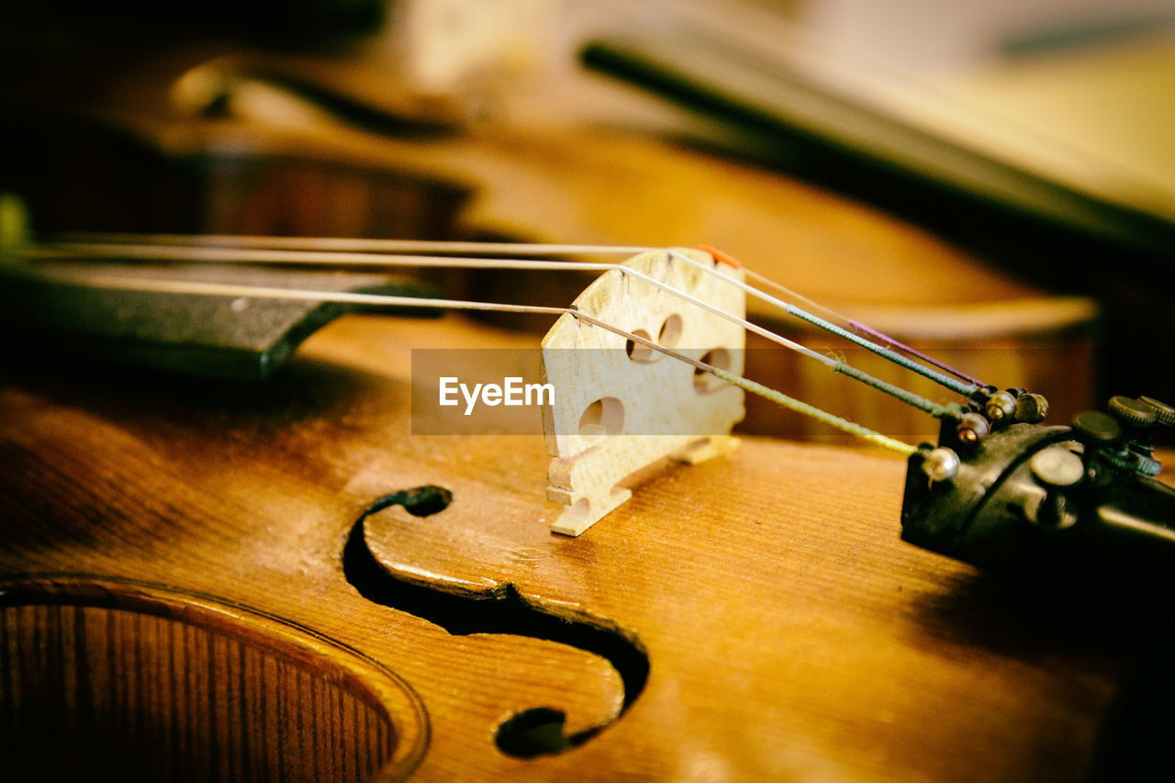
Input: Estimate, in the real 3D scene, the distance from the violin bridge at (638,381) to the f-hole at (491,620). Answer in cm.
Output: About 3.7 cm.
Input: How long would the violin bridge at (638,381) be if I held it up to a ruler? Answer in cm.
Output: About 4.3 cm.
